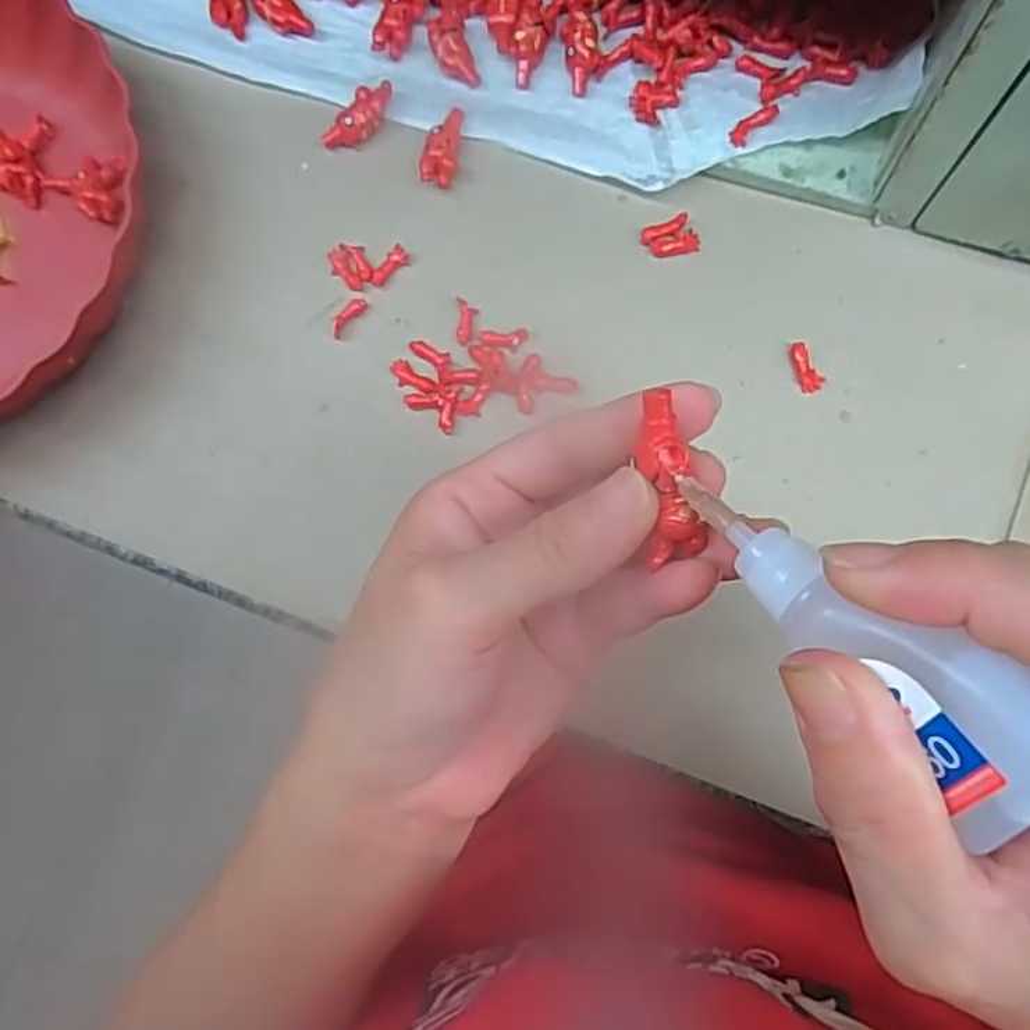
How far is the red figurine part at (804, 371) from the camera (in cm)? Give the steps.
Edges: (791, 343), (817, 392)
Physical span ~ 2.6 cm
Span in pixels = sqrt((817 - 791)**2 + (392 - 343)**2) = 55 px
Focal length ~ 780 px
Distance from the camera = focal length * physical span / span in pixels = 780 * 2.6 / 55 = 36.9 cm
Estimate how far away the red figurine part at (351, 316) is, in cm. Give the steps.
Edges: (365, 299), (332, 336)
Physical span ~ 2.4 cm
Span in pixels = sqrt((365 - 332)**2 + (336 - 299)**2) = 50 px
Distance from the camera = focal length * physical span / span in pixels = 780 * 2.4 / 50 = 37.4 cm
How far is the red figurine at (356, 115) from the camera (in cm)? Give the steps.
Edges: (388, 81), (335, 149)
Physical span ~ 4.3 cm
Span in pixels = sqrt((388 - 335)**2 + (149 - 81)**2) = 86 px
Distance from the camera = focal length * physical span / span in pixels = 780 * 4.3 / 86 = 39.0 cm
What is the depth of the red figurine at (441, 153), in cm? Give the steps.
Edges: (457, 108), (432, 184)
Physical span ~ 4.0 cm
Span in pixels = sqrt((457 - 432)**2 + (184 - 108)**2) = 80 px
Distance from the camera = focal length * physical span / span in pixels = 780 * 4.0 / 80 = 39.0 cm
